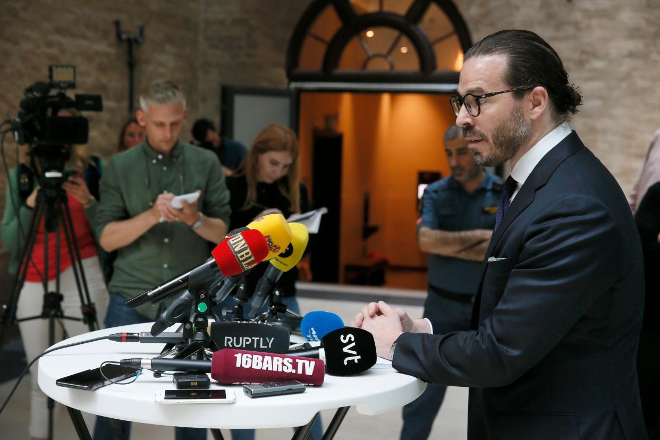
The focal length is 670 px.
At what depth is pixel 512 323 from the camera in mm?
1366

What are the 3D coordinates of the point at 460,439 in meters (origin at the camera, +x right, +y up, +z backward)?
(0.73, -1.24, -3.78)

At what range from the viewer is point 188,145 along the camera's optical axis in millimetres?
3055

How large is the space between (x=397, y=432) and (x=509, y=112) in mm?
2738

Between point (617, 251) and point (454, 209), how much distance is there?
2005 mm

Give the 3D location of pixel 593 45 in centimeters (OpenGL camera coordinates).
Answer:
(302, 200, -770)

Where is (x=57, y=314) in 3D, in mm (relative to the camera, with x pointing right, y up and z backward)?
(-1230, -425, -3025)

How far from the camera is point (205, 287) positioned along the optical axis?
1.60 metres

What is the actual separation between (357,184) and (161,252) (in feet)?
33.4

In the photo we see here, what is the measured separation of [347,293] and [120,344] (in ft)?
18.4

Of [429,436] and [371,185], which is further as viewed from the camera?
[371,185]

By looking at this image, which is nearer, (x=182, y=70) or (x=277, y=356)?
(x=277, y=356)

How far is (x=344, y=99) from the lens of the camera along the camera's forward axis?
12.2 metres

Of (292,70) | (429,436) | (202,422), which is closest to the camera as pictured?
(202,422)

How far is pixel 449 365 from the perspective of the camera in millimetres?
1474

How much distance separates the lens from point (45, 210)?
3027mm

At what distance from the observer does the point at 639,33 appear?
759cm

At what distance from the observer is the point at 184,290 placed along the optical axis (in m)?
1.72

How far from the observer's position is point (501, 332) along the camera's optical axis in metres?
1.38

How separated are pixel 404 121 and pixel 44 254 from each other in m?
10.9

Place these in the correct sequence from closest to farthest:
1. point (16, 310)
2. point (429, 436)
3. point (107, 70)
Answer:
point (16, 310) < point (429, 436) < point (107, 70)

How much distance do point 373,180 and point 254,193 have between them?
1032cm

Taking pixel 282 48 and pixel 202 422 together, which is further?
pixel 282 48
